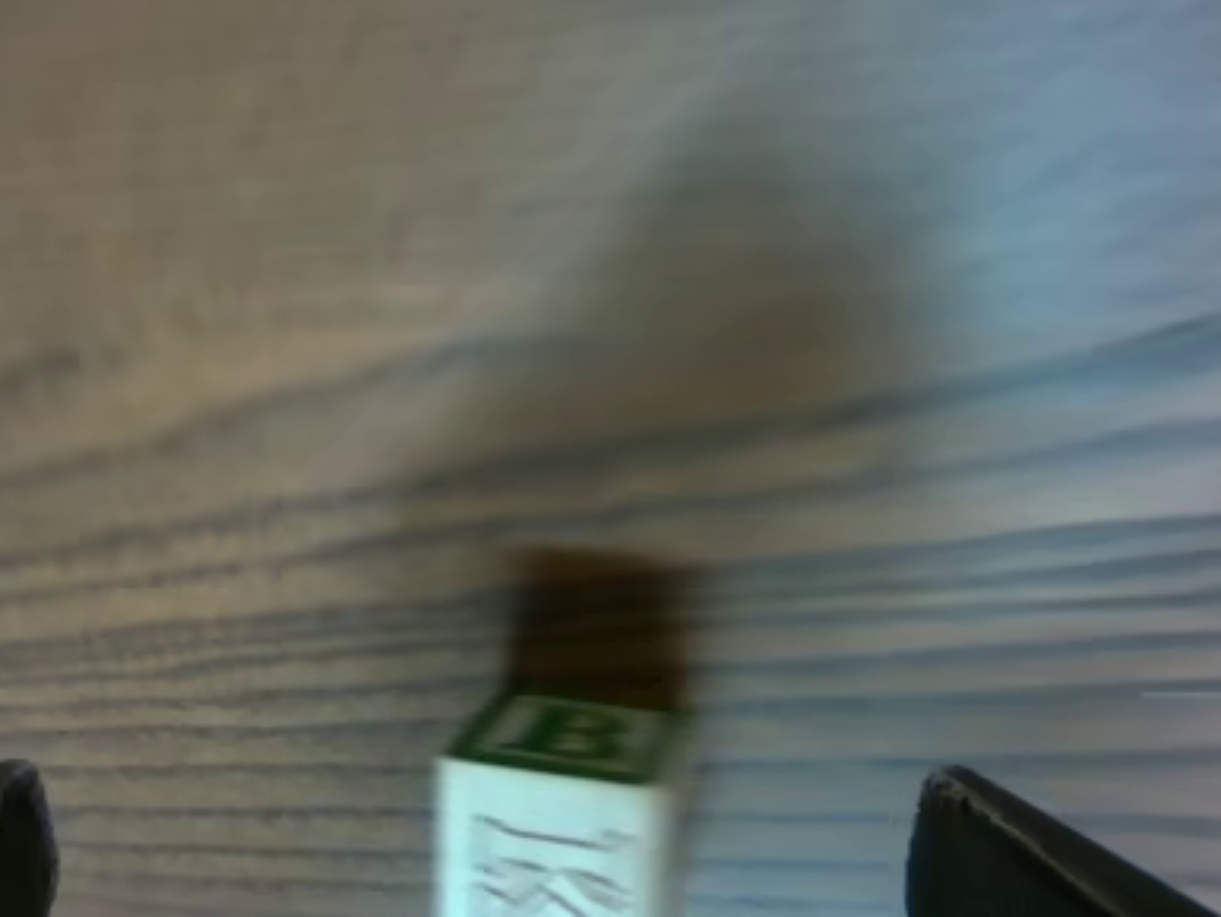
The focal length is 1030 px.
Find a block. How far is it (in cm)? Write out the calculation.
Pixel: (564, 766)
Endpoints: (438, 837), (675, 856)
Size in pixels = √((675 − 438)² + (856 − 837)²) = 238 px
Actual size ≈ 3.1 cm
Depth = focal length × actual size / size in pixels = 1030 × 3.1 / 238 = 13.4 cm
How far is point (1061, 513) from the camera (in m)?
0.139
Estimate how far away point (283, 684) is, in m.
0.180
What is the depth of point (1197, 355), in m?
0.132
